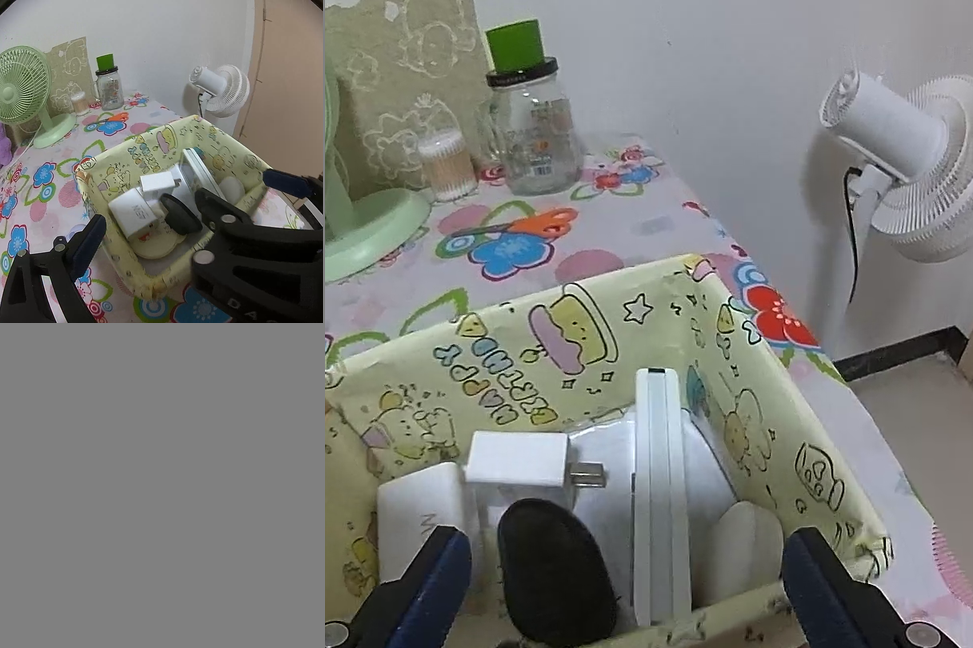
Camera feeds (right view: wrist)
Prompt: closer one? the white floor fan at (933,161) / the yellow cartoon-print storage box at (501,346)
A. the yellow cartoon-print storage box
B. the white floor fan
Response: A. the yellow cartoon-print storage box

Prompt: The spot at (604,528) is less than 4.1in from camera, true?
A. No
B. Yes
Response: A. No

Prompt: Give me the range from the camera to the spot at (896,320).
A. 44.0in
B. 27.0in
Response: A. 44.0in

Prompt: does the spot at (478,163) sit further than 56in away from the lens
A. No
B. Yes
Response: A. No

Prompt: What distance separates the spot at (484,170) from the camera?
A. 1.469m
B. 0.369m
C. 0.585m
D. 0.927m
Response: C. 0.585m

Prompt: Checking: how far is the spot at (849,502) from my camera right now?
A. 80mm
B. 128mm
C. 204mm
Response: B. 128mm

